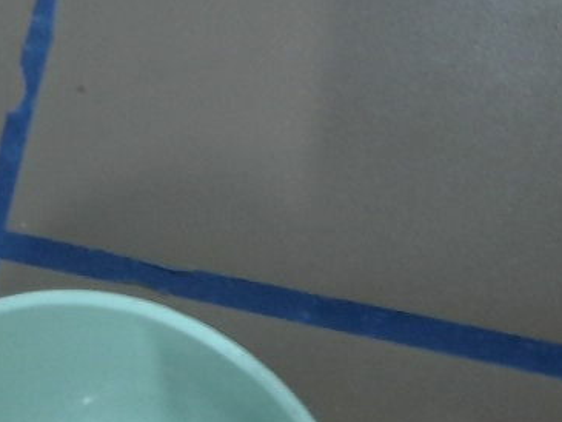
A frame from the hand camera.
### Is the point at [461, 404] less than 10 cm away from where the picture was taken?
No.

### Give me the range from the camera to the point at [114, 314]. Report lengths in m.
0.178 m.

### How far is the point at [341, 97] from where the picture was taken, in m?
0.228 m.

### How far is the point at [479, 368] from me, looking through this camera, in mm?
207 mm.

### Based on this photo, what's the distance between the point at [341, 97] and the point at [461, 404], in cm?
10.1 cm.

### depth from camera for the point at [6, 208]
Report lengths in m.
0.245 m.

